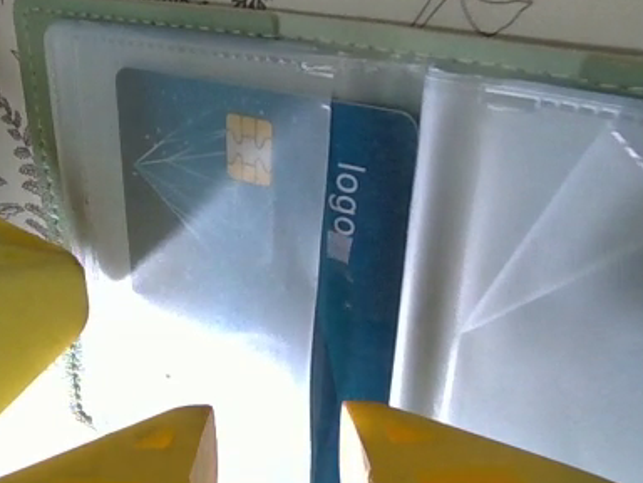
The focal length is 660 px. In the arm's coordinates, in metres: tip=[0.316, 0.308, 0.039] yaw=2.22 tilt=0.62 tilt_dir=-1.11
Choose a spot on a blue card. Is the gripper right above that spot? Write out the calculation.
Blue card: pixel (365, 289)
Where the gripper would land: (355, 357)
Gap right in the picture ≈ 0.002 m
Gap up in the picture ≈ 0.012 m
Picture right, in the arm's axes = (cos(yaw), sin(yaw)) = (cos(2.22), sin(2.22)) = (-0.605, 0.797)
Picture up, in the arm's axes = (-sin(yaw), cos(yaw)) = (-0.797, -0.605)
Move = gap right * picture right + gap up * picture up = 0.002 * (-0.605, 0.797) + 0.012 * (-0.797, -0.605) = (-0.011, -0.006) m
New position = tip + move = (0.316, 0.308) + (-0.011, -0.006) = (0.305, 0.302) m
Length of the move = sqrt((-0.011)^2 + (-0.006)^2) = 0.013 m
Lined up (within 0.02 m)? 0.013 < 0.02, so yes
